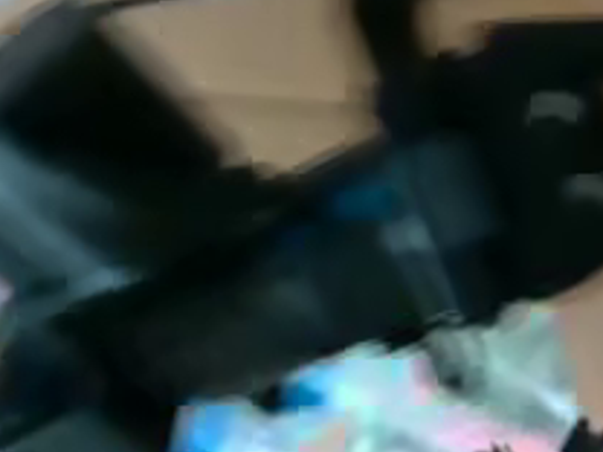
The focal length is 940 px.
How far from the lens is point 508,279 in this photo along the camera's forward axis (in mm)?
223

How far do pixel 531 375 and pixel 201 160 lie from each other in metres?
0.913

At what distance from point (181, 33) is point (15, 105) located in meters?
0.724

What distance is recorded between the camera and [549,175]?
0.218 metres

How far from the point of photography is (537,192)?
0.720 feet

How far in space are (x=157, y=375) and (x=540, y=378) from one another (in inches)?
34.90

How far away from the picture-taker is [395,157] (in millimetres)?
227

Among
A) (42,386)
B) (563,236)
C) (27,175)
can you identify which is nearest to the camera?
(563,236)

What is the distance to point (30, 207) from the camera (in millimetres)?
251

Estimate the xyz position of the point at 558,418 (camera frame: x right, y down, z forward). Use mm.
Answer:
(314, 237, 1125)

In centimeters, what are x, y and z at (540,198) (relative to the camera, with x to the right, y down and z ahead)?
(5.7, -0.6, 22.0)

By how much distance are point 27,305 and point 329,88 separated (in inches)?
27.26

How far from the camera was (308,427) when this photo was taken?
1.169 m

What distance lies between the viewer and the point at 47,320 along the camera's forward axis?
0.926 feet

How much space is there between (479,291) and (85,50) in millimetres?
114

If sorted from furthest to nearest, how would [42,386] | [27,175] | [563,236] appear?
[42,386] > [27,175] > [563,236]

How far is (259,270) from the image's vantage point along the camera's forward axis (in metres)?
0.266

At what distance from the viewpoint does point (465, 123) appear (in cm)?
22.2

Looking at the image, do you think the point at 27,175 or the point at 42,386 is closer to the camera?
the point at 27,175

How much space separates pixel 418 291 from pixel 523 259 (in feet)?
0.119

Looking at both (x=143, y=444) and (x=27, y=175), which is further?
(x=143, y=444)

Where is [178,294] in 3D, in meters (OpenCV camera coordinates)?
(-0.032, 0.019, 0.277)
